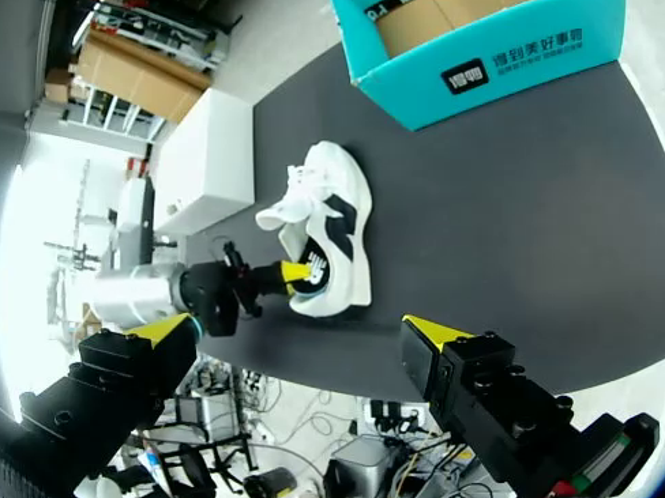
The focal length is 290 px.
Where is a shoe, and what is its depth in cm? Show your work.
Position in the image: (322, 211)
Edge pixels: (298, 167), (353, 305)
Span in the image = √((353 - 298)² + (305 - 167)²) = 149 px
Actual span ≈ 23.4 cm
Depth = focal length × actual span / span in the image = 290 × 23.4 / 149 = 45.5 cm
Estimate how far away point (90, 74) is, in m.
2.610
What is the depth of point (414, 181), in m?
0.406
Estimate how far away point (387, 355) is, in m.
0.390
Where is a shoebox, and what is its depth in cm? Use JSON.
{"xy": [480, 6], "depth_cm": 31.7}
